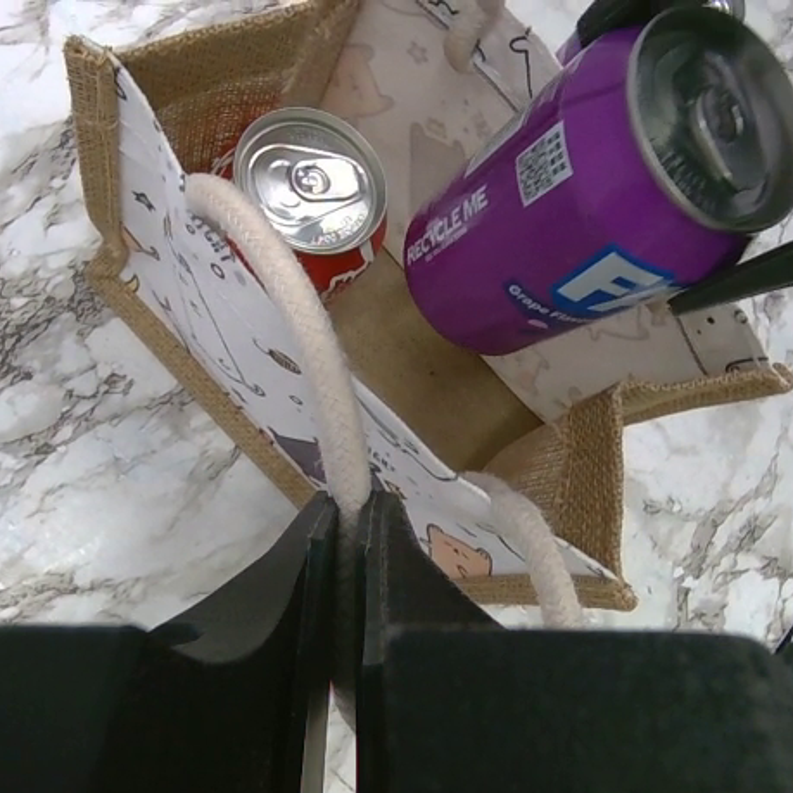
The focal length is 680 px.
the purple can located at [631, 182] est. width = 6.0 centimeters
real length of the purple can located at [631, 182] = 11.7 centimeters
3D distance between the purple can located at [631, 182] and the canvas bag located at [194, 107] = 14.0 centimeters
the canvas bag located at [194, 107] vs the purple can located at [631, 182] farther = the canvas bag
